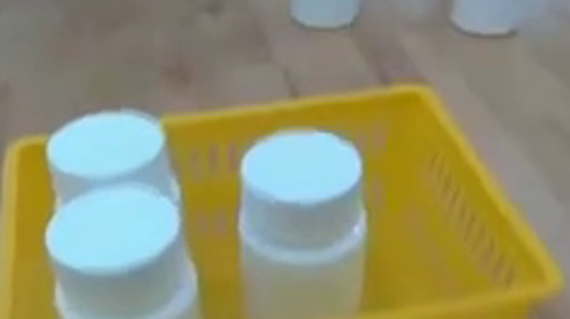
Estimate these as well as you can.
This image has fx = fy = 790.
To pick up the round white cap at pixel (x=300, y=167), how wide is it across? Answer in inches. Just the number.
1.3
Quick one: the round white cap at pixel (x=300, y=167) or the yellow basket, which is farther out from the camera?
yellow basket
